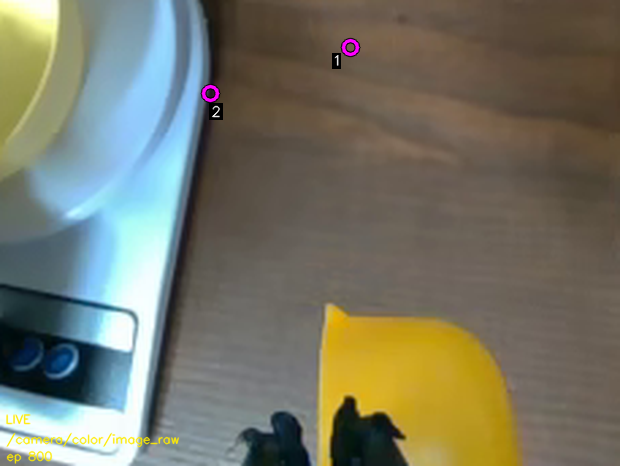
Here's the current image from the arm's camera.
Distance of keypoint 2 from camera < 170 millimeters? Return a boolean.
False
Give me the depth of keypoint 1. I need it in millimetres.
Approx. 346 millimeters.
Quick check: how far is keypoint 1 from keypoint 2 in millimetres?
Approx. 60 millimeters.
